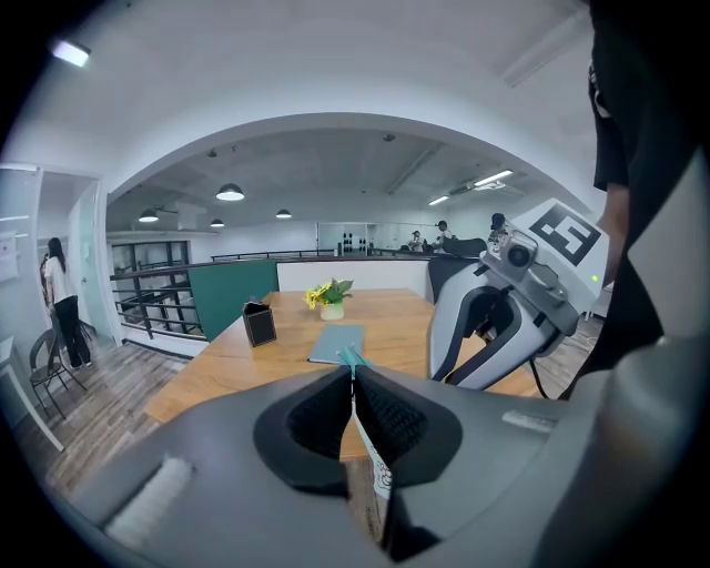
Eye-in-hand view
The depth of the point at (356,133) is 255.2 centimeters.
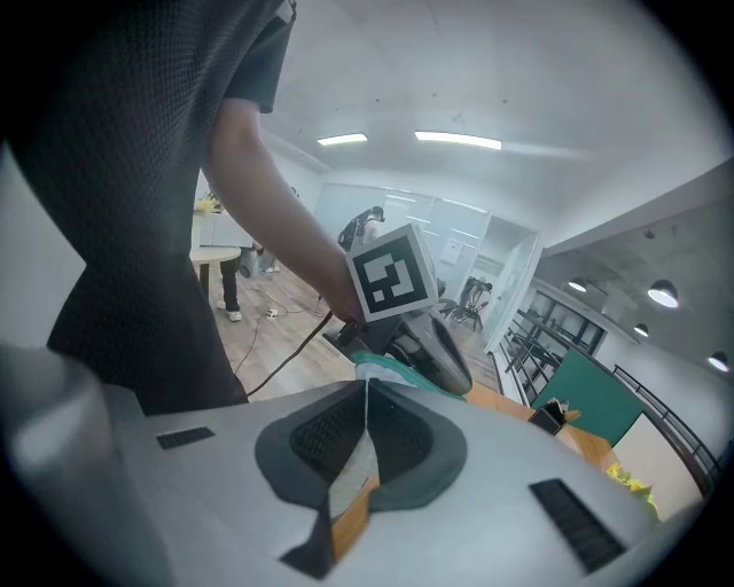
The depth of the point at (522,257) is 257.3 centimeters.
